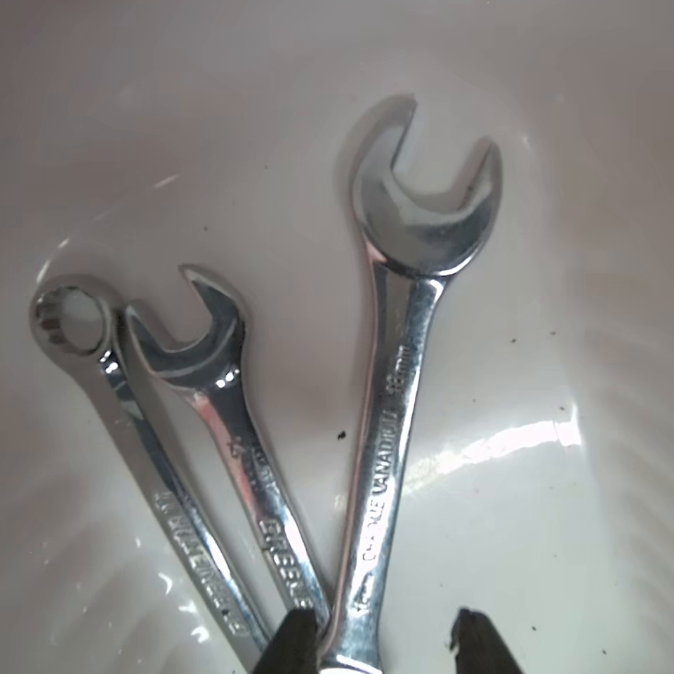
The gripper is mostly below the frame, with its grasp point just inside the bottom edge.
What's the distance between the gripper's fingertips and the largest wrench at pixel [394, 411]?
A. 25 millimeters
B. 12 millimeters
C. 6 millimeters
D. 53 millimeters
D.
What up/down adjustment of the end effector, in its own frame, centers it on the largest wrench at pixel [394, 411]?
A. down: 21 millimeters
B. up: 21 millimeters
B.
